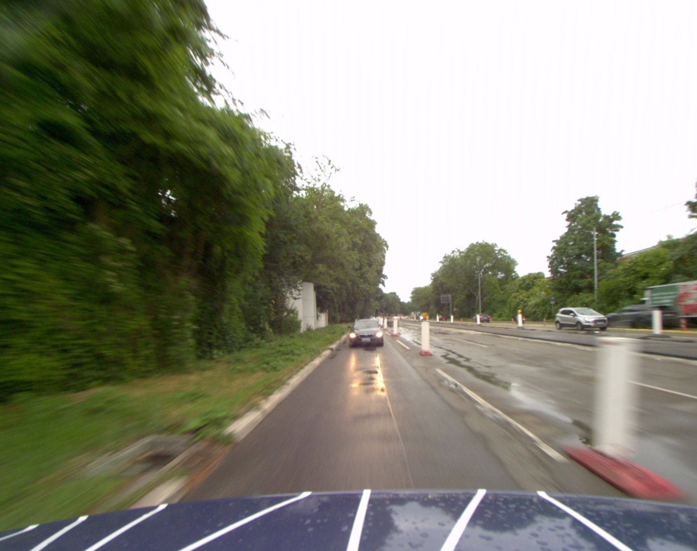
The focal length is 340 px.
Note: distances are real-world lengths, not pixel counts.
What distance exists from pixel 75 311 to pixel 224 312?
5.14 meters

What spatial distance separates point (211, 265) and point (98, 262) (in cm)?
522

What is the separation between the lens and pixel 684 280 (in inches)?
986

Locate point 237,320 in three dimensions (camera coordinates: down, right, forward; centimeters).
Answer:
(175, -414, 1298)

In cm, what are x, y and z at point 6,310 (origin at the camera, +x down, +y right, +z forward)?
(56, -512, 542)

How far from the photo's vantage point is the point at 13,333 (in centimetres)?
546

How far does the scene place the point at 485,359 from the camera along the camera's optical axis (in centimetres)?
1223

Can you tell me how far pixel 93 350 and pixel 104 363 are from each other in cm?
29

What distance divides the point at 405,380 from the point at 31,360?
752 centimetres

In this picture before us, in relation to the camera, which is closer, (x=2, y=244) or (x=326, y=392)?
(x=2, y=244)

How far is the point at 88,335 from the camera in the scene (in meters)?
6.23

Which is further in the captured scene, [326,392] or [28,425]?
[326,392]

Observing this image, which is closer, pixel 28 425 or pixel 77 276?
pixel 28 425

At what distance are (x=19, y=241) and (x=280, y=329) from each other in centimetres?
1878

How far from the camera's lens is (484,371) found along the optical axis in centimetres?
976

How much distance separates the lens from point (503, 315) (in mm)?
62027

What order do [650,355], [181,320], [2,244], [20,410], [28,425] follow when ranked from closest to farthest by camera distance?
[28,425]
[20,410]
[2,244]
[181,320]
[650,355]

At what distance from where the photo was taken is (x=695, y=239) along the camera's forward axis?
2611 centimetres

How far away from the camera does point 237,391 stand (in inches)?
271

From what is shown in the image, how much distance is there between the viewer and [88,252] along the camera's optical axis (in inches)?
251

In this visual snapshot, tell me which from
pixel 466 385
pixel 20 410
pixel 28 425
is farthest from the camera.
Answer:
pixel 466 385

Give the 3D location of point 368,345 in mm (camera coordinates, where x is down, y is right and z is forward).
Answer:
(3730, 1098, 17624)

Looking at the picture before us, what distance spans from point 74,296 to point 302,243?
18.8m
